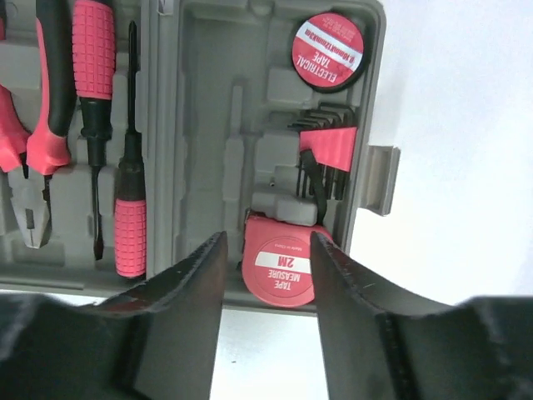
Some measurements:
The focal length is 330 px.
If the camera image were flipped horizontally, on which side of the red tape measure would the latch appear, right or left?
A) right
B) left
B)
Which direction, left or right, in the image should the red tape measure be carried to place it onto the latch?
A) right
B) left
A)
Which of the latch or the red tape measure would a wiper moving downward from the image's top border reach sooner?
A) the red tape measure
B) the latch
B)
